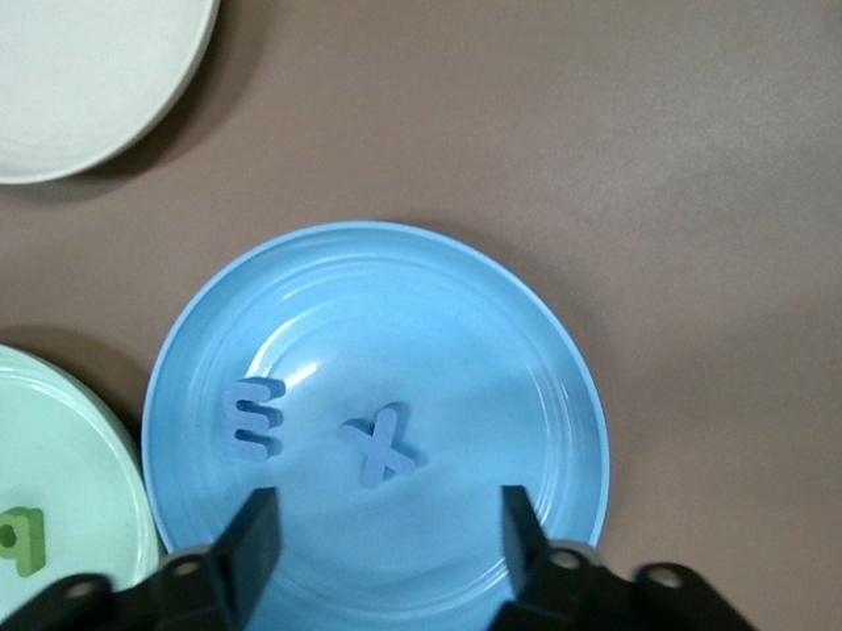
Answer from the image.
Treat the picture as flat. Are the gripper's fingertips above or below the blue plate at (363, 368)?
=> Below
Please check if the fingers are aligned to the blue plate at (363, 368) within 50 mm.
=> Yep
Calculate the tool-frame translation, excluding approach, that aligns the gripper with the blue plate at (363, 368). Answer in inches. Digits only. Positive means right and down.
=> (-0.6, -1.3)
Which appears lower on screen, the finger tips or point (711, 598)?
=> Point (711, 598)
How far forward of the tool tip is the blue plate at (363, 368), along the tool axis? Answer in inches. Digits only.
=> 2.2
